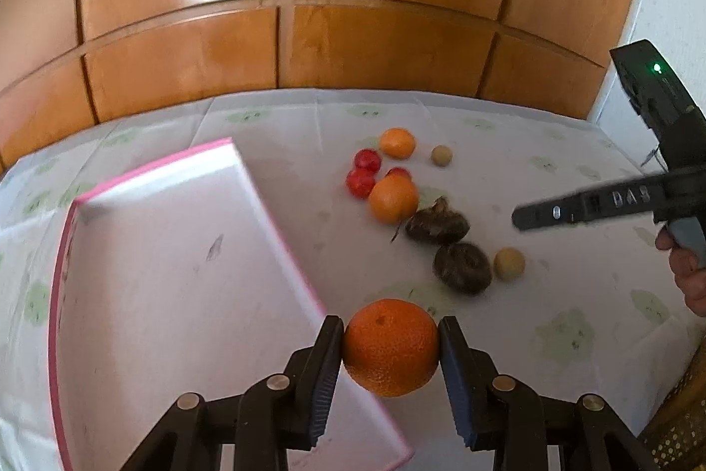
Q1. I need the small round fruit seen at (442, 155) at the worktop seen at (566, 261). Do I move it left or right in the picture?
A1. Right.

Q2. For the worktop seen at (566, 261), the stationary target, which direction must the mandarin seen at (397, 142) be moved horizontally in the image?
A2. Right.

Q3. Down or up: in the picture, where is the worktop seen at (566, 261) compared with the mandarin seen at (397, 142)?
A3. Down.

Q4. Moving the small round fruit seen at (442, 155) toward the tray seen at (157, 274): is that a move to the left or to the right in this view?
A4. Left.

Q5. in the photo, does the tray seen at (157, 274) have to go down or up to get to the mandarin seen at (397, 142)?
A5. Up.

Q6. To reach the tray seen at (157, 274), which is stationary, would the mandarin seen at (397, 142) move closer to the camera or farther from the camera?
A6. Closer.

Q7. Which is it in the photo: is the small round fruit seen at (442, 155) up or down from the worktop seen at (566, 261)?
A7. Up.

